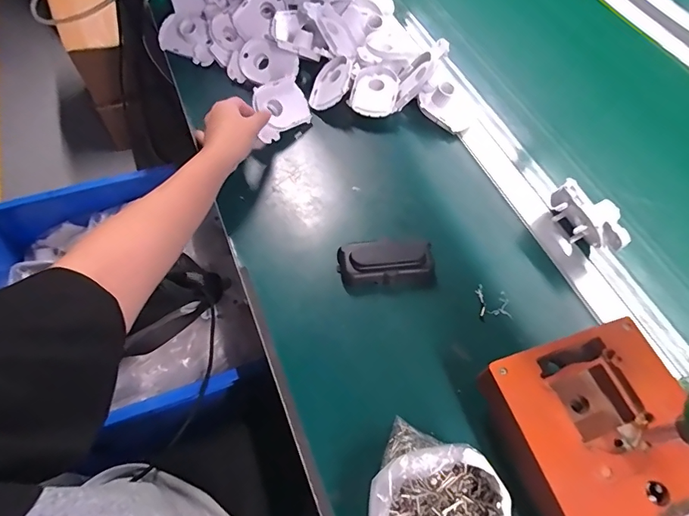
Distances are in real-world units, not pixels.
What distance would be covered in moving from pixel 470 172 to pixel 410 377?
11.52 inches

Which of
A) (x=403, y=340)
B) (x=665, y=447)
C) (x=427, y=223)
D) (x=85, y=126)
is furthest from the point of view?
(x=85, y=126)

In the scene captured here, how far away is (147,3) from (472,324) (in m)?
0.715

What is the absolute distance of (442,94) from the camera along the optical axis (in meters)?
0.594

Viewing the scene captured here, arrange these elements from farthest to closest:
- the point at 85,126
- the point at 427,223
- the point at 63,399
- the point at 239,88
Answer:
the point at 85,126
the point at 239,88
the point at 427,223
the point at 63,399

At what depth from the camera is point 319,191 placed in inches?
21.82

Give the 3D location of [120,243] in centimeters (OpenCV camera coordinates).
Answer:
(-19.5, -1.3, 37.5)

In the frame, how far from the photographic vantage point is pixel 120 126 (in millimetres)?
1346

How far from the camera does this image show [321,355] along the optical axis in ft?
1.485

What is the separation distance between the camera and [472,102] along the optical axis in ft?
1.960

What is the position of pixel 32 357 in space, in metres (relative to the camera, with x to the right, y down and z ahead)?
(-0.190, 0.061, 0.262)

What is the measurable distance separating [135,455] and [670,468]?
1.811 ft

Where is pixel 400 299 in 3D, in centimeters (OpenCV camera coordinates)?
(6.3, 4.7, 48.0)

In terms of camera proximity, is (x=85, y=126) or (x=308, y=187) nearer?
(x=308, y=187)

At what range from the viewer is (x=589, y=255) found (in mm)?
537

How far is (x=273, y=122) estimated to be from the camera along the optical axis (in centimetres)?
57.6

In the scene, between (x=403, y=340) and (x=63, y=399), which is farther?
(x=403, y=340)

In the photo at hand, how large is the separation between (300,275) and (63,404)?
0.879ft

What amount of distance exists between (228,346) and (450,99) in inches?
18.87

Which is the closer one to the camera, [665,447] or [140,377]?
[665,447]

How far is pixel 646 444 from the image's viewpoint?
0.349 m

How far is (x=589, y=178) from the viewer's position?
1.925ft

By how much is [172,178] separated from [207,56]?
304mm
